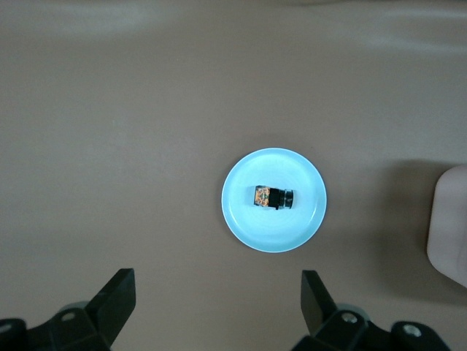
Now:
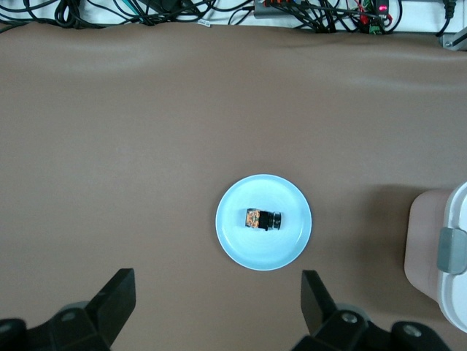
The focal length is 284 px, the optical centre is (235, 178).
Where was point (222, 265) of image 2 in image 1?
[228, 247]
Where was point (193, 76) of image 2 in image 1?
[196, 39]
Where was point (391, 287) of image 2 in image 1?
[411, 271]
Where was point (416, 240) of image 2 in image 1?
[442, 219]
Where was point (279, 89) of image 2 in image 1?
[292, 53]
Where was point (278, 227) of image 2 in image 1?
[290, 206]
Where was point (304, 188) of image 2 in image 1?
[318, 163]
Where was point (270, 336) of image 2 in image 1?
[280, 321]
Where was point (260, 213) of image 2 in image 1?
[270, 190]
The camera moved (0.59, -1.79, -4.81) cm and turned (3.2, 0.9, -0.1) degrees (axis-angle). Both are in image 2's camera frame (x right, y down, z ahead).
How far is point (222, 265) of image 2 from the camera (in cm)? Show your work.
Same point in image 1: (228, 247)
Lens distortion: small
Corrected for the turn = (228, 247) rotated by (-3.2, -0.9, 0.1) degrees = (223, 264)
Parallax in x = 223 - 222 = 1 px, too small to triangulate
Depth ≈ 56.5 cm
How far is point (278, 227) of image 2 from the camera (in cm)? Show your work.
Same point in image 1: (290, 206)
Lens distortion: small
Corrected for the turn = (290, 206) rotated by (-3.2, -0.9, 0.1) degrees = (286, 222)
Parallax in x = 286 - 278 = 8 px, too small to triangulate
Depth ≈ 54.1 cm
